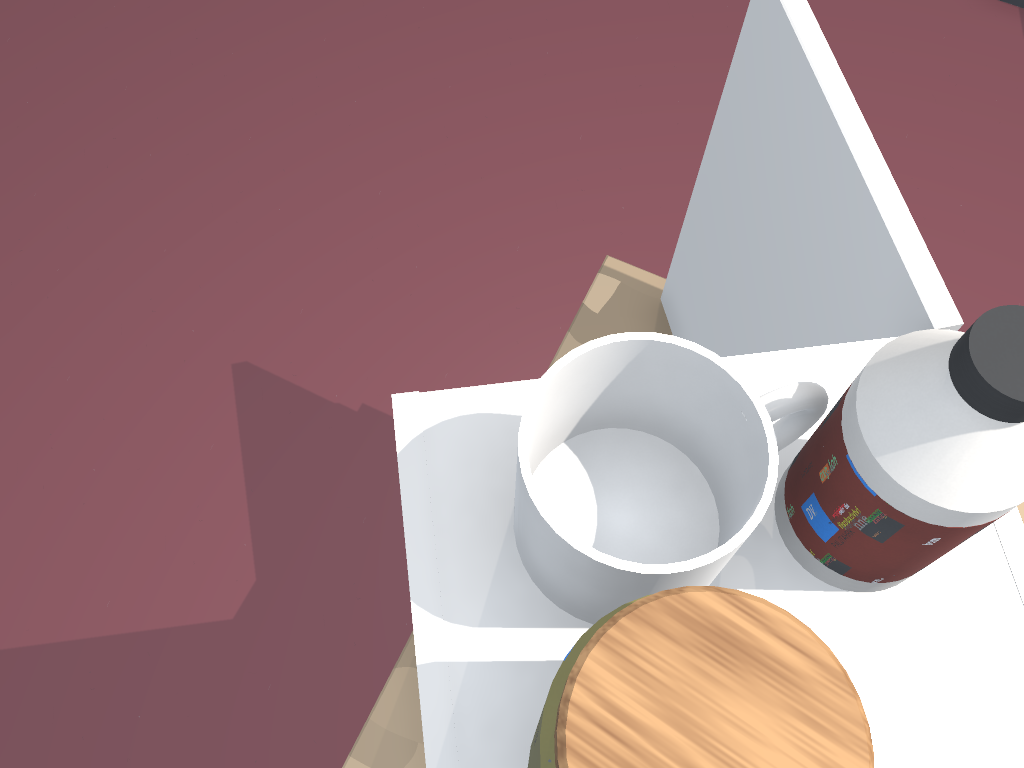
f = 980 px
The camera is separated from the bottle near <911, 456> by 29 centimeters.
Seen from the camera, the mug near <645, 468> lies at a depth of 39 centimeters.
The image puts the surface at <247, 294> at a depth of 162 centimeters.
